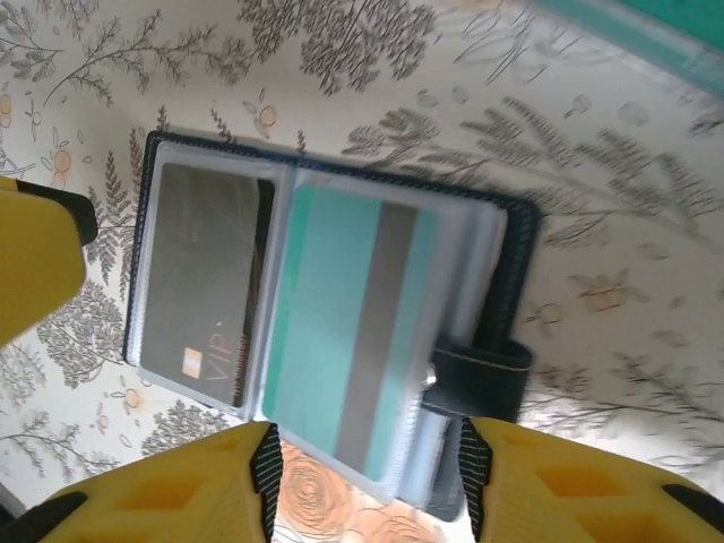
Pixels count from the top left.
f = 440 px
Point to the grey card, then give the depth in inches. <205, 277>, 6.6 inches
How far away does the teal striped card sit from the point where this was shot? 5.7 inches.
